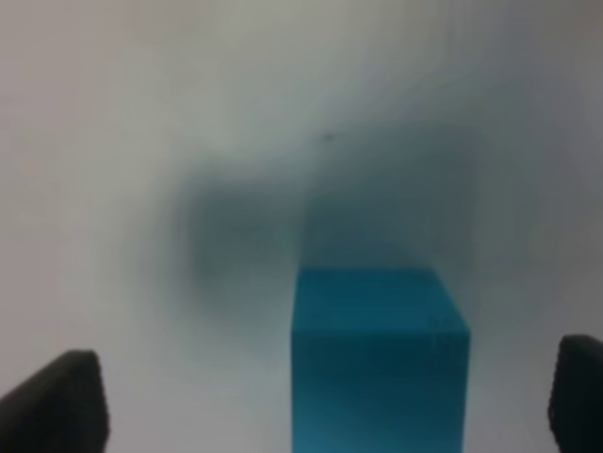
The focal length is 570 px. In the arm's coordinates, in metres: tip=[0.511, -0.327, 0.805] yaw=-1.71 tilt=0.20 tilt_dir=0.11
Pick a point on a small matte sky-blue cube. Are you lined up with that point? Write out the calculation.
Small matte sky-blue cube: at (378, 359)
Spot straight below the gripper: (315, 354)
Error right in the image ≈ 0.013 m
Error up in the image ≈ -0.001 m
Image right, in the arm's axes = (cos(yaw), sin(yaw)) = (cos(-1.71), sin(-1.71)) = (-0.139, -0.990)
Image up, in the arm's axes = (-sin(yaw), cos(yaw)) = (0.990, -0.139)
Move = error right × image right + error up × image up = 0.013 × (-0.139, -0.990) + (-0.001) × (0.990, -0.139) = (-0.003, -0.013) m
Target = tip + move = (0.511, -0.327) + (-0.003, -0.013) = (0.508, -0.340) m
Length of the move = √((-0.003)² + (-0.013)²) = 0.013 m
Lined up (within 0.02 m)? 0.013 < 0.02, so yes
